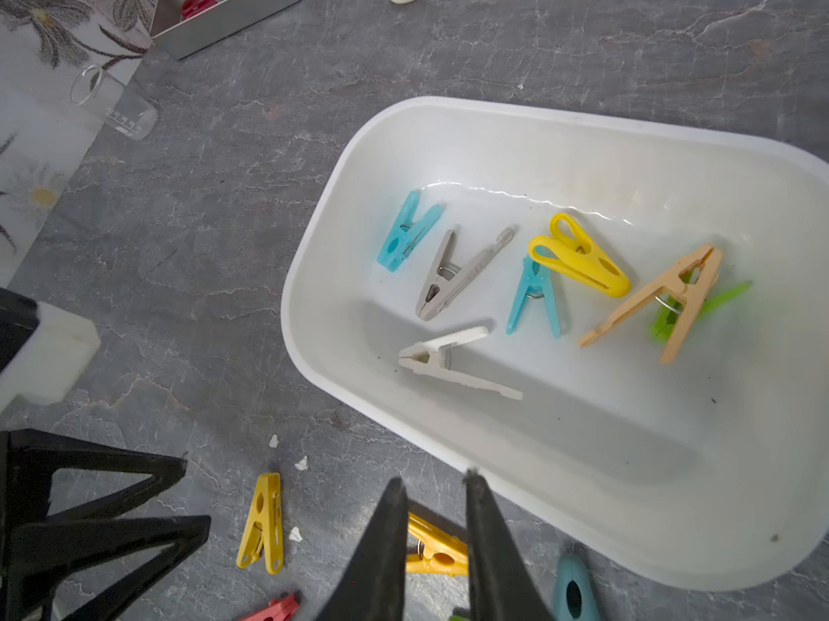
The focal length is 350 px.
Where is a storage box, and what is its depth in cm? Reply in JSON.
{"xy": [462, 104], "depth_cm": 19.2}
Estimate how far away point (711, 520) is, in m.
0.140
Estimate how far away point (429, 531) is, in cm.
19.7
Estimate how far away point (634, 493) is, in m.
0.170
